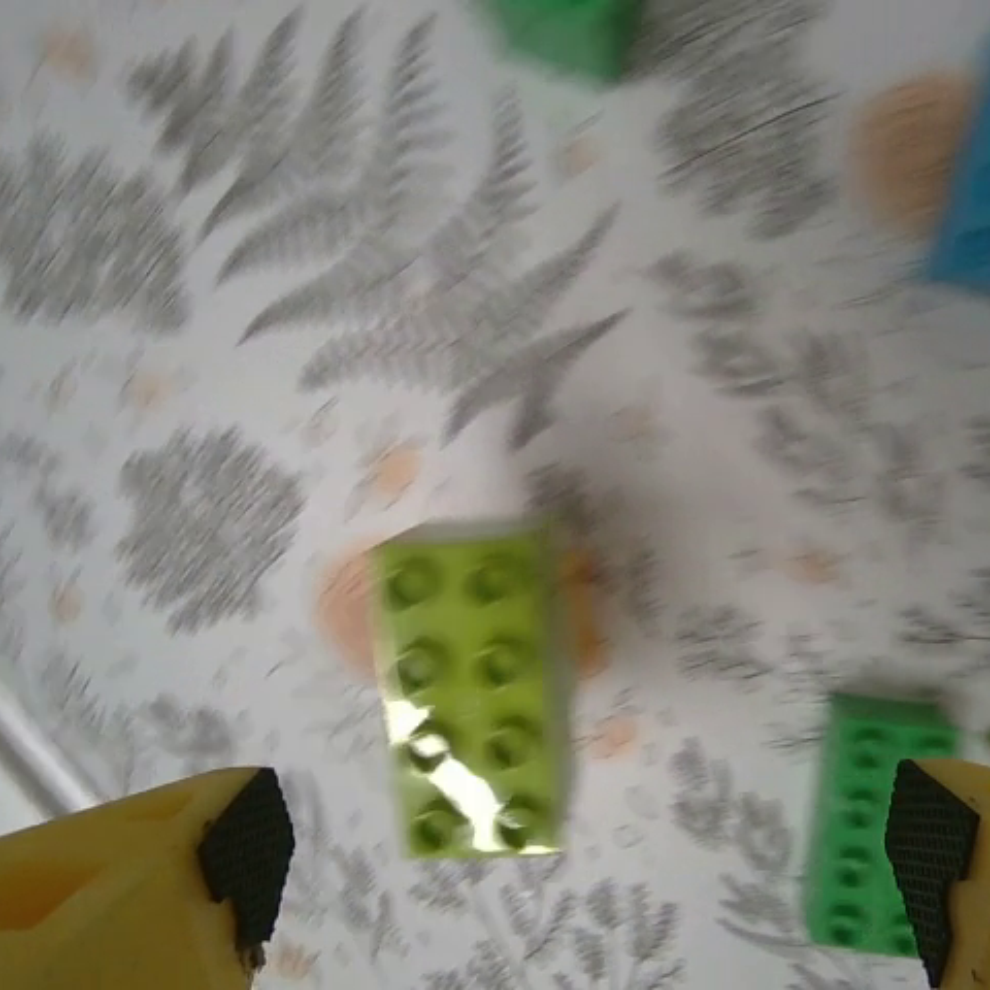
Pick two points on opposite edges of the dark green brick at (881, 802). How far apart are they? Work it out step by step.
Actual span ≈ 6.5 cm
Edges: (857, 949), (898, 701)
Span in the image = sqrt((898 - 857)^2 + (949 - 701)^2) = 251 px
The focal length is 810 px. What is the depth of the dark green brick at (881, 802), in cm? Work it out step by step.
Distance = focal length * actual span / span in the image = 810 * 6.5 / 251 = 21.0 cm
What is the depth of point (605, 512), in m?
0.226
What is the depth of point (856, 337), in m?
0.214
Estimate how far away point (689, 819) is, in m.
0.232
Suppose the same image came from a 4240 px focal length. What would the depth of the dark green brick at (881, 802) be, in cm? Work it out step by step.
Distance = focal length * actual span / span in the image = 4240 * 6.5 / 251 = 109.8 cm
